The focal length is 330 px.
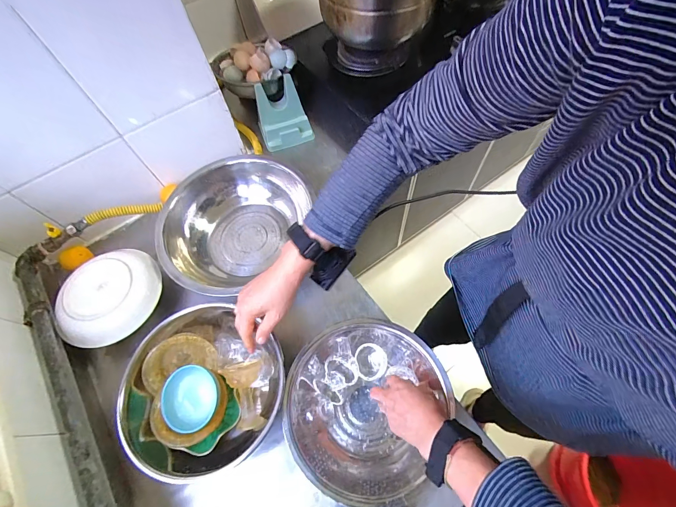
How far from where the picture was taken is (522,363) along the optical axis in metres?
0.435

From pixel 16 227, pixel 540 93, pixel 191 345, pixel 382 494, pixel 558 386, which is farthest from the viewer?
pixel 16 227

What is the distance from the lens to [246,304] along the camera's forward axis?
1.373ft

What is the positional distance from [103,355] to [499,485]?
637 mm

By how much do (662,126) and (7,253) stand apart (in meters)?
0.882

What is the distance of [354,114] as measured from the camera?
0.901 m

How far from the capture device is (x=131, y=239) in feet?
2.289

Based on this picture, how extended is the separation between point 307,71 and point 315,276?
1.985 feet

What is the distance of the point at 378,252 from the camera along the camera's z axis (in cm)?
136.0

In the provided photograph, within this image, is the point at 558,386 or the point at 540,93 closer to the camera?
the point at 540,93

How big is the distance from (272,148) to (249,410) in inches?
22.31

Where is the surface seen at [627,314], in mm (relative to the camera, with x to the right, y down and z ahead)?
(194, 41, 219)

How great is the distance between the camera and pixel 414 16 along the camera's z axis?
0.626 meters

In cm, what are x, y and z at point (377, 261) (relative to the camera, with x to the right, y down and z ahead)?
(16.9, 3.6, 139.4)

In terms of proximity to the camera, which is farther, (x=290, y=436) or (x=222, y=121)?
(x=222, y=121)

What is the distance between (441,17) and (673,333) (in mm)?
911

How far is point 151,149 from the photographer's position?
63.2 centimetres

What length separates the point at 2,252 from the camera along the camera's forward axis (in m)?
0.586

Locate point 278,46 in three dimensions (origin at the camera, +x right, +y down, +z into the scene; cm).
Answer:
(-13.7, -48.0, 75.3)

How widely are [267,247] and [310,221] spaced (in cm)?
29.1

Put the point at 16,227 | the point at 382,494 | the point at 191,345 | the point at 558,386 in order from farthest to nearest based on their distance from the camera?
the point at 16,227, the point at 191,345, the point at 382,494, the point at 558,386

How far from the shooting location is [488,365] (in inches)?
21.52

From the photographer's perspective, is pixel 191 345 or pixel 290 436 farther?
pixel 191 345
